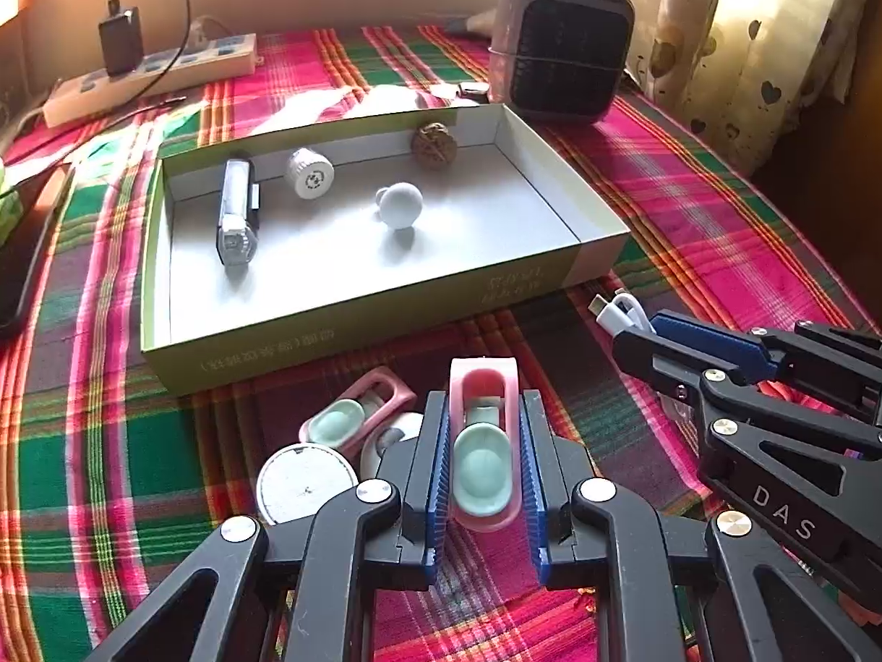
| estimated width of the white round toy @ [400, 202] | 0.025m |
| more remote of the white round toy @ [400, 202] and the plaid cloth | the white round toy |
